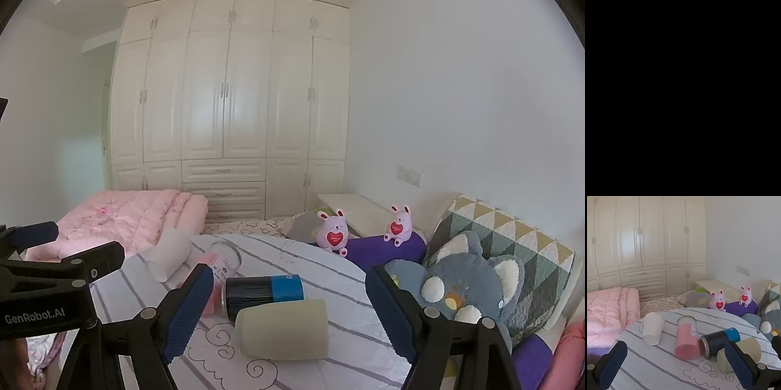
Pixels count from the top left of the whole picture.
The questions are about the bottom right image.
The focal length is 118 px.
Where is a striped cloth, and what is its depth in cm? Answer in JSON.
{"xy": [658, 382], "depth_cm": 23.9}
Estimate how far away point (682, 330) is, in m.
0.33
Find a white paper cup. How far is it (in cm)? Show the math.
Pixel: (652, 328)
Edges: (646, 343), (656, 312)
Apparent size = √((656 - 646)² + (343 - 312)²) = 33 px
Real size ≈ 10.7 cm
Distance = focal length · real size / apparent size = 118 · 10.7 / 33 = 38.3 cm
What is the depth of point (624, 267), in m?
1.75
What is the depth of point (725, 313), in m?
0.50
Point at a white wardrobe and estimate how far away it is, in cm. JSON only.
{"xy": [639, 239], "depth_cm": 161.4}
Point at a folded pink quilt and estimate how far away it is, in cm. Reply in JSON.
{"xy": [592, 323], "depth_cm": 70.8}
